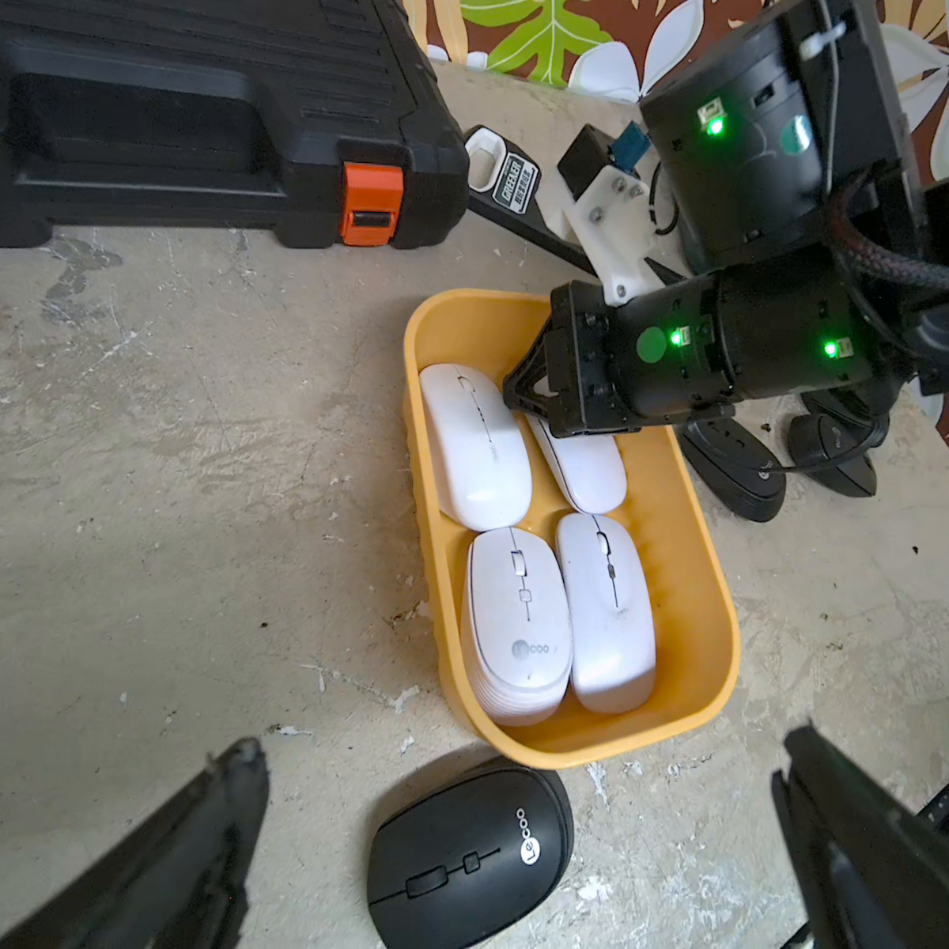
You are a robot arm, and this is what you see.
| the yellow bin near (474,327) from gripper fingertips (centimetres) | 27.9 |
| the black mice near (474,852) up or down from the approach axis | down |
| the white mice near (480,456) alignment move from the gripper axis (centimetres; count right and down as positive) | [-3.2, 4.7] |
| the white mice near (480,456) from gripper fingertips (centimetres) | 22.2 |
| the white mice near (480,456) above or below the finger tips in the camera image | above |
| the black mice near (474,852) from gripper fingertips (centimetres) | 17.3 |
